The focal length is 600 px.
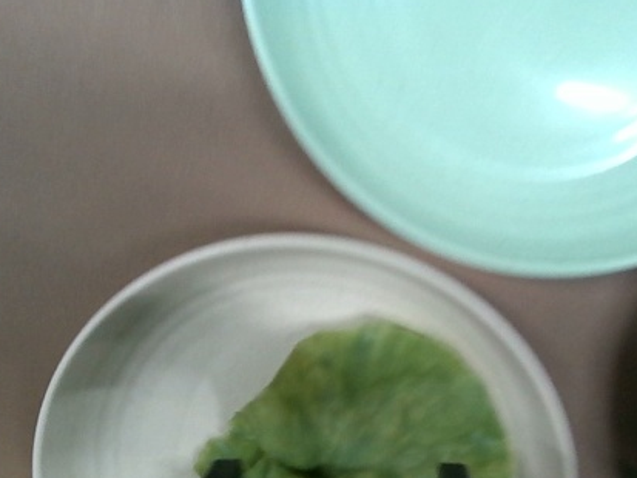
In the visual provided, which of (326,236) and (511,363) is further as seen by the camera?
(326,236)

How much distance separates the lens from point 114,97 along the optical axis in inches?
8.80

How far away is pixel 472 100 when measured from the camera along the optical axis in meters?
0.196

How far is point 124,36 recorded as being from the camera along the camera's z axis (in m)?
0.220

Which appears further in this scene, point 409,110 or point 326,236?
point 326,236

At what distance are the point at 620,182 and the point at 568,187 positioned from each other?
0.67 inches

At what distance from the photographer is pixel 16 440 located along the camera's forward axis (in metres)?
0.250

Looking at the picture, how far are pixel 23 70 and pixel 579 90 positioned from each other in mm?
192

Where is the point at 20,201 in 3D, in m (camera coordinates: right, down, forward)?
(-0.110, -0.013, 0.234)

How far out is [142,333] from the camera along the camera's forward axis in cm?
22.1

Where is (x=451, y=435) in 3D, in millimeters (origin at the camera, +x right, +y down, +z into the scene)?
(49, 73, 215)

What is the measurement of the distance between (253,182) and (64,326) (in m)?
0.095

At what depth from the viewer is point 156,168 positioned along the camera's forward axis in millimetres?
226

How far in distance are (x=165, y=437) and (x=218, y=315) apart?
5.6 centimetres

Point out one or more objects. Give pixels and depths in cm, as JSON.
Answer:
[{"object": "beige-pink plate", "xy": [142, 355], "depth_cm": 22.5}, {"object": "lettuce", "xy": [363, 455], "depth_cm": 21.9}]

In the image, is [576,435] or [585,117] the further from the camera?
[576,435]

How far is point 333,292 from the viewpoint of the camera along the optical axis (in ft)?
0.693

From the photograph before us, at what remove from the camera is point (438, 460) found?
0.217 metres
